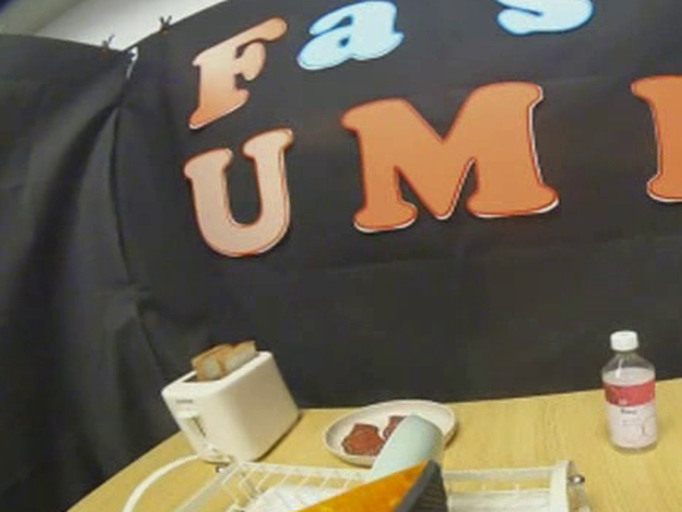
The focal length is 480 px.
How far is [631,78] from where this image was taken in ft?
2.051

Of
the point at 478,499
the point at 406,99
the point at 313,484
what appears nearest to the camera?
the point at 478,499

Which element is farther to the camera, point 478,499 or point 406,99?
point 406,99

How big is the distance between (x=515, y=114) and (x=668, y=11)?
35.3 centimetres

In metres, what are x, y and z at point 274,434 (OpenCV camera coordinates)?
(-0.133, 0.324, 0.756)

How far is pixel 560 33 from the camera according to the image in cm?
66.8

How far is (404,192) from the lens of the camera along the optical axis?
0.804 m

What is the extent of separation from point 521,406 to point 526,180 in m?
0.413

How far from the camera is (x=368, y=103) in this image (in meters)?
0.819

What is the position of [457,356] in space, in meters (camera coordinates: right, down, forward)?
(0.194, 0.197, 0.787)

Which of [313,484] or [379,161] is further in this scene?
[379,161]

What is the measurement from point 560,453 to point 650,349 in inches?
11.77

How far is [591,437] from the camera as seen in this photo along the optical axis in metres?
0.516

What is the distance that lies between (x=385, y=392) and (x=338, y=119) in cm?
56.5

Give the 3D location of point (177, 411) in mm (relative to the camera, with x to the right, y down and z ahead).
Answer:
(-268, 244, 670)

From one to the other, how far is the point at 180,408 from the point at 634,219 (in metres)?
0.771

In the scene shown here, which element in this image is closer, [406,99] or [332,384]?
[406,99]

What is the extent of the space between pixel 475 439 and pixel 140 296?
82.2cm

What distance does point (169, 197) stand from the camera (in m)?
1.037

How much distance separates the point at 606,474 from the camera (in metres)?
0.422

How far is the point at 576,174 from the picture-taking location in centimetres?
67.6

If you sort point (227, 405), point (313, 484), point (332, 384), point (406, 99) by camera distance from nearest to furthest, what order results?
1. point (313, 484)
2. point (227, 405)
3. point (406, 99)
4. point (332, 384)

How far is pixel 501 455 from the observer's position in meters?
0.539
